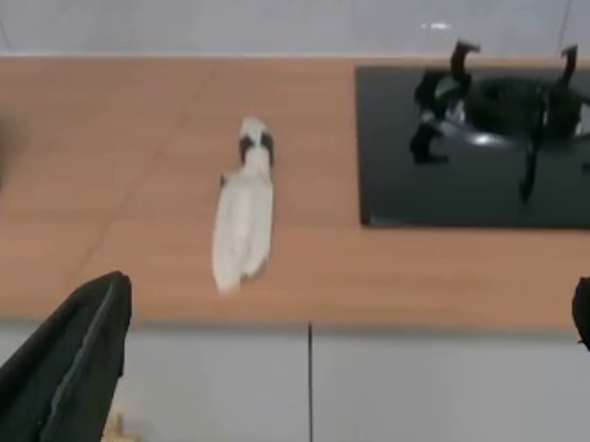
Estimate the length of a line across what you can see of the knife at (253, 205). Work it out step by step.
Physical size: about 4.3 cm
Endpoints: (218, 204), (273, 207)
Apparent size = sqrt((273 - 218)^2 + (207 - 204)^2) = 55 px
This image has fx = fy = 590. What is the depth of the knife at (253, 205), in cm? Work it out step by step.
Distance from the camera = focal length * physical size / apparent size = 590 * 4.3 / 55 = 46.1 cm
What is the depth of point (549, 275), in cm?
41.3
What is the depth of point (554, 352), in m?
0.420
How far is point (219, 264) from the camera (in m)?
0.405
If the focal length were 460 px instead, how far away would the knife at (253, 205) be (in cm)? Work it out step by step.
Distance from the camera = focal length * physical size / apparent size = 460 * 4.3 / 55 = 36.0 cm
